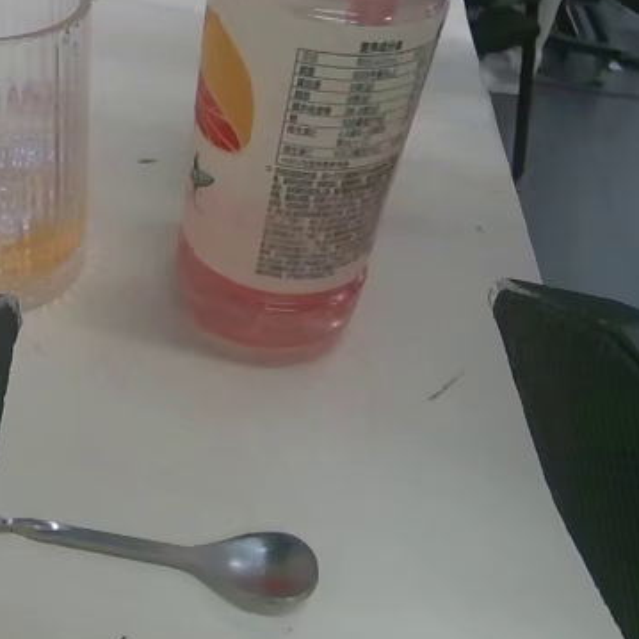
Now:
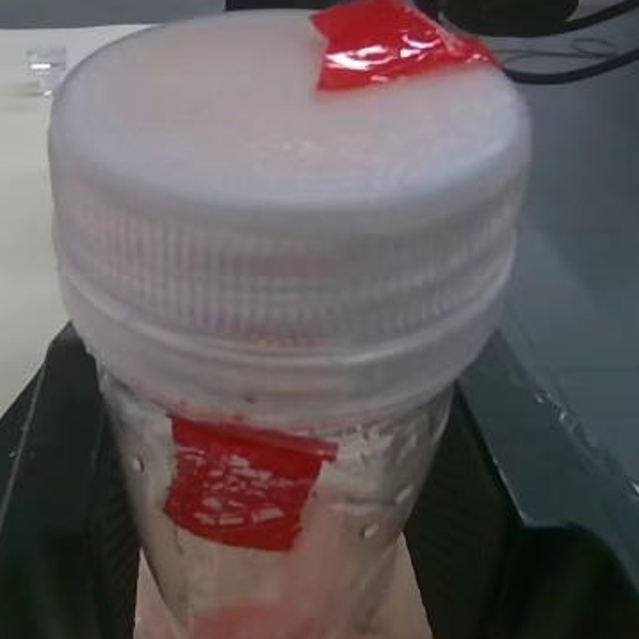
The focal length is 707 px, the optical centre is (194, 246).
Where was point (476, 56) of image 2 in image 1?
moved
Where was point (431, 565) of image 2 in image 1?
on the gripper
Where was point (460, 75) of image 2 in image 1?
out of view
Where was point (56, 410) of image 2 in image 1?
on the gripper
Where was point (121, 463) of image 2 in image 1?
out of view
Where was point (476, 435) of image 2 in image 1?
on the gripper
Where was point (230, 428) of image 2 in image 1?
out of view
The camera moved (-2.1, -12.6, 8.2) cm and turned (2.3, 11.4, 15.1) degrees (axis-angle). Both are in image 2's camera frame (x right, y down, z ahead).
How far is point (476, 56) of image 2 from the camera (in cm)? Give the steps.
In image 1: it moved, so can't triangulate
Depth: about 6.3 cm
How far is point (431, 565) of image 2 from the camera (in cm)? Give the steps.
In image 1: it moves with the camera, so can't triangulate
Depth: about 6.7 cm
